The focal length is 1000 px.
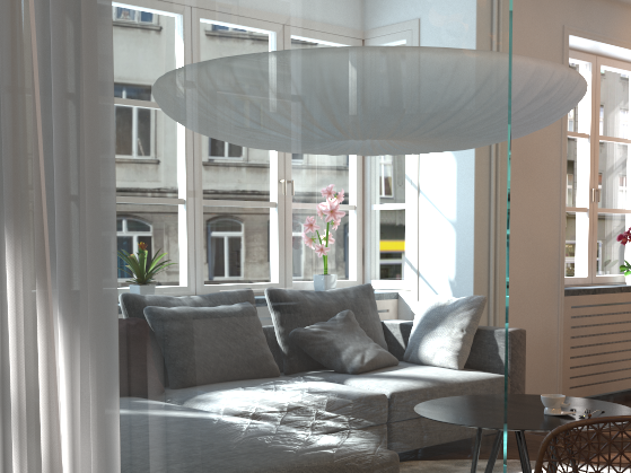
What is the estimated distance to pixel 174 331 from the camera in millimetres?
2351

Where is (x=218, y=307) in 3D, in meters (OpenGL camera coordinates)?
(-0.22, -0.16, -2.22)

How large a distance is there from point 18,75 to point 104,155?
4.25 feet

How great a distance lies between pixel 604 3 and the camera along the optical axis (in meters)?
7.03

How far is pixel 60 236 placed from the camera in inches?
98.8

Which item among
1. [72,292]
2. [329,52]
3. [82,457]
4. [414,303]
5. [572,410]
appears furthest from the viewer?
[572,410]

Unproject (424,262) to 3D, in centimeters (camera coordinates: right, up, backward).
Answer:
(19, -5, -177)

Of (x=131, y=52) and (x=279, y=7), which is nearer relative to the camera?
(x=279, y=7)

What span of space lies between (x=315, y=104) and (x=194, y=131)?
0.41 m

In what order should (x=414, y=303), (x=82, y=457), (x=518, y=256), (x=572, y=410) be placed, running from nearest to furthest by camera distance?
(x=414, y=303)
(x=82, y=457)
(x=572, y=410)
(x=518, y=256)

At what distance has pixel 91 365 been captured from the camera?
7.74 ft

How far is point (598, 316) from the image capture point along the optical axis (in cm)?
700

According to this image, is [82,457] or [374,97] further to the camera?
[82,457]

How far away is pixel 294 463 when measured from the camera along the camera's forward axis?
6.65ft

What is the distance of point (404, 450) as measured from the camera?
180 cm

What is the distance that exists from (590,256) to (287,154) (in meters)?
5.71

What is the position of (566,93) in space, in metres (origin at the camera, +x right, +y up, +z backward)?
(0.78, 0.44, -3.15)

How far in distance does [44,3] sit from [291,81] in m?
0.87

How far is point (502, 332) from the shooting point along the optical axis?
1639 millimetres

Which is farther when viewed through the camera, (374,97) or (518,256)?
(518,256)

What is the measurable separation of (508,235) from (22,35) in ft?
2.81

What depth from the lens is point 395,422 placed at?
182cm

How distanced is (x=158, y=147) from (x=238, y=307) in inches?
18.7
